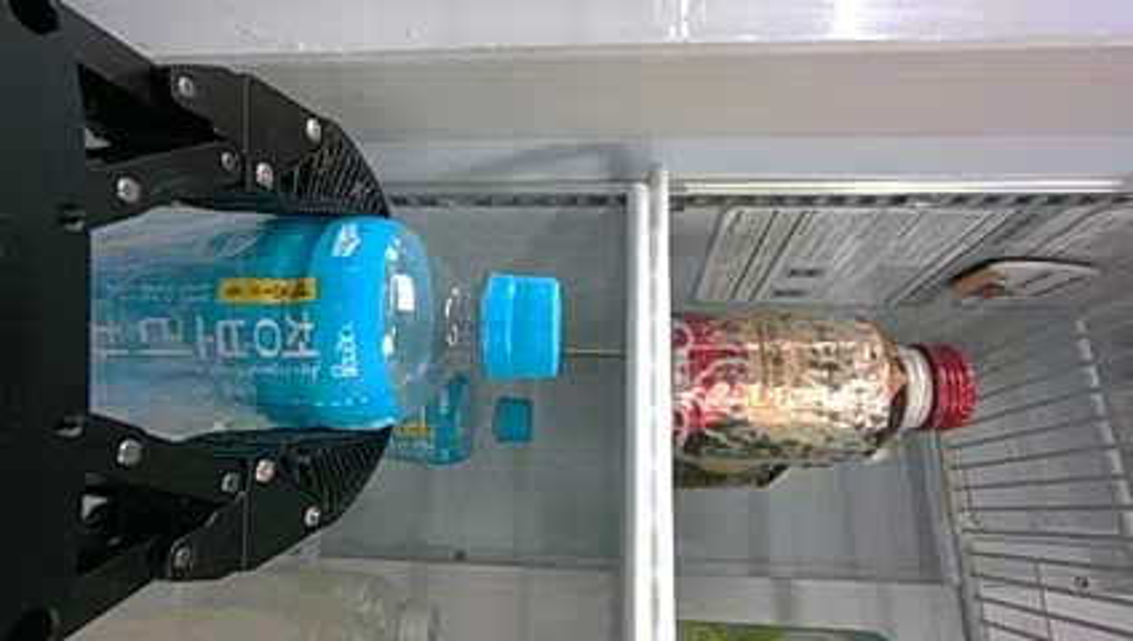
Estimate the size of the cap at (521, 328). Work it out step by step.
True span ≈ 3.1 cm
Opposite edges: (521, 276), (521, 377)
Apparent span = 377 − 276 = 101 px
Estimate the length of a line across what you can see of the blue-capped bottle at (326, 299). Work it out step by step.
True span ≈ 5.5 cm
Opposite edges: (326, 220), (326, 425)
Apparent span = 425 − 220 = 205 px
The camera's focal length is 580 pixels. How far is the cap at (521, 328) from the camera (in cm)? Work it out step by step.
Depth = focal length × true span ÷ apparent span = 580 × 3.1 ÷ 101 = 17.8 cm
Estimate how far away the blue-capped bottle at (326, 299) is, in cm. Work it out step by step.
Depth = focal length × true span ÷ apparent span = 580 × 5.5 ÷ 205 = 15.6 cm
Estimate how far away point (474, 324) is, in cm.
18.1
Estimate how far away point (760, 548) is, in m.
0.52
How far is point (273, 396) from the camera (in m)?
0.15
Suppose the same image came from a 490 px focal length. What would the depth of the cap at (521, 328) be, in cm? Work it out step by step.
Depth = focal length × true span ÷ apparent span = 490 × 3.1 ÷ 101 = 15.0 cm
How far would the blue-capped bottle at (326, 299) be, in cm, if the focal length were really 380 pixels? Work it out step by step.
Depth = focal length × true span ÷ apparent span = 380 × 5.5 ÷ 205 = 10.2 cm
